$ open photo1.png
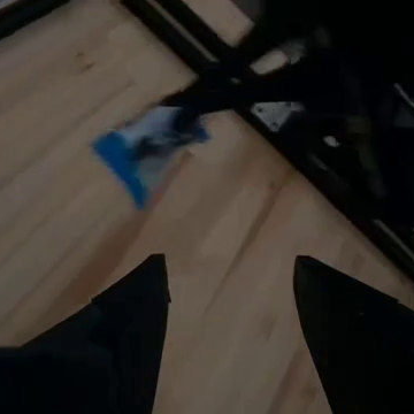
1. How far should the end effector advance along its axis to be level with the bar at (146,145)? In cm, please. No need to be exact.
Only counting the approach direction, the bar at (146,145) is forward of the fingertip plane by 5 cm.
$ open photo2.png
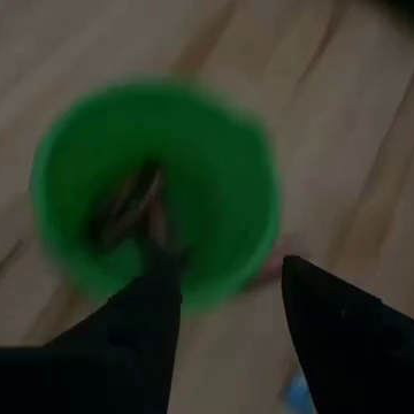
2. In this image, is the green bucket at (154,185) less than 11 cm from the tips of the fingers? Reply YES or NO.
NO
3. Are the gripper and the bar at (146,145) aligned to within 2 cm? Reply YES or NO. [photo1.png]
NO
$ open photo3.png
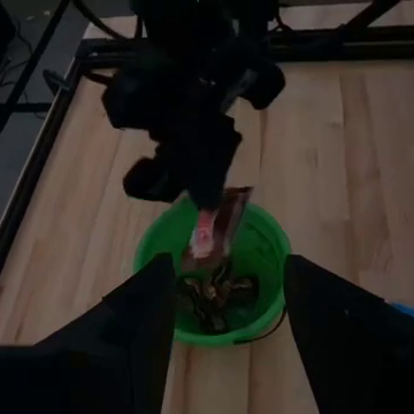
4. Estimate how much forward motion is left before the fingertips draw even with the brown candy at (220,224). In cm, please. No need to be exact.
To be level with the brown candy at (220,224), the gripper must still advance 17 cm.
